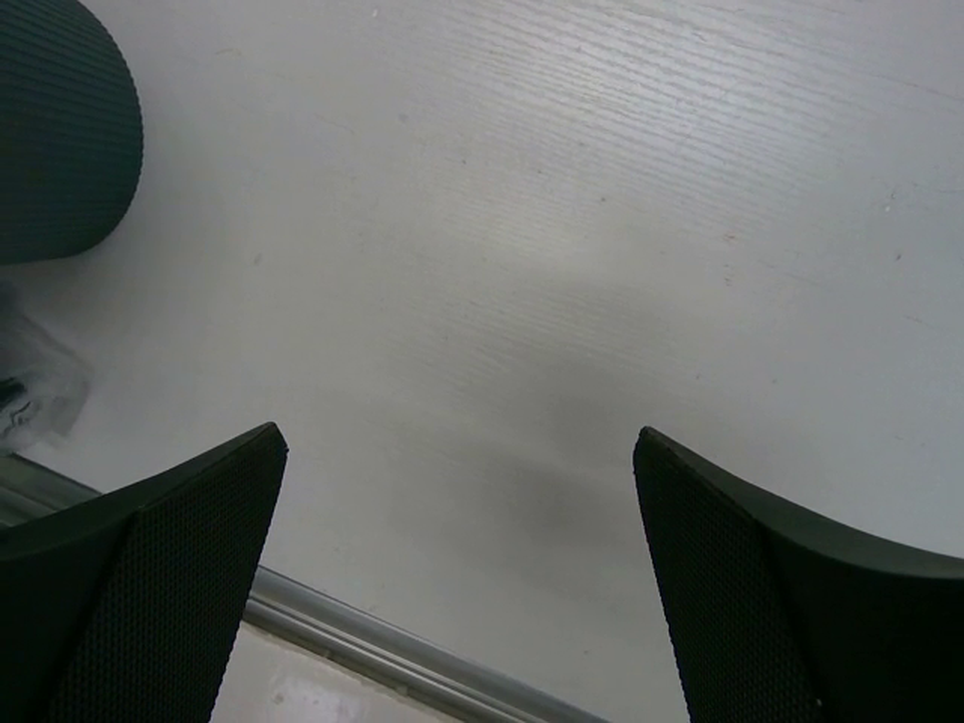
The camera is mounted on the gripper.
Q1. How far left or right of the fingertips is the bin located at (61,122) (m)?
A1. 0.210 to the left

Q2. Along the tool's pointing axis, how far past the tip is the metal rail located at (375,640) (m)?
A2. 0.027

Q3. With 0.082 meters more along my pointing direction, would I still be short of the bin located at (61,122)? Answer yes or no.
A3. Yes.

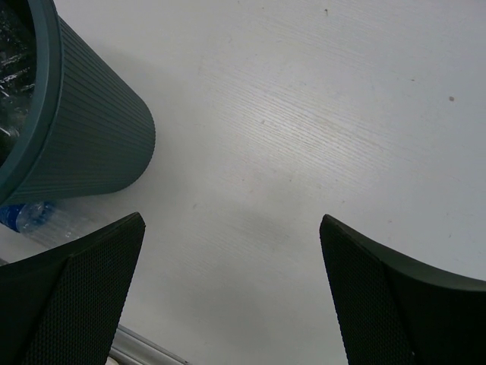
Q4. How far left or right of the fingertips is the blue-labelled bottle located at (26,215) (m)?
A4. 0.285 to the left

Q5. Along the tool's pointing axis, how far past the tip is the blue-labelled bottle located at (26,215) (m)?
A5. 0.136

